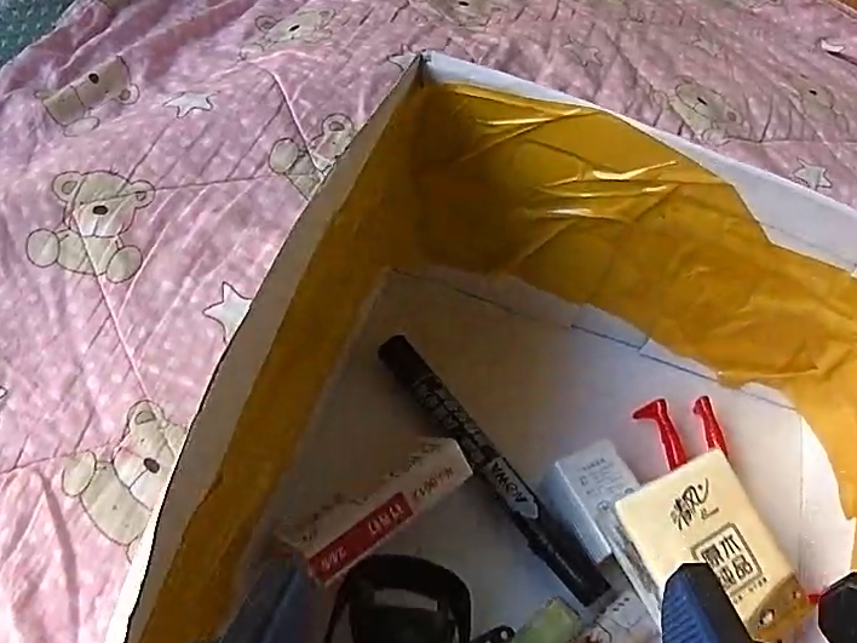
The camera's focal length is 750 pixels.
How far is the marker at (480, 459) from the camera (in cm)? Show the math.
Actual span ≈ 13.5 cm
Edges: (382, 343), (599, 598)
Apparent span = √((599 - 382)² + (598 - 343)²) = 335 px
Distance from the camera = focal length · actual span / apparent span = 750 · 13.5 / 335 = 30.2 cm
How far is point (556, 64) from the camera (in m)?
0.440
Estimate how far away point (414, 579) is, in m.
0.243
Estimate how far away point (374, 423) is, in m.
0.298
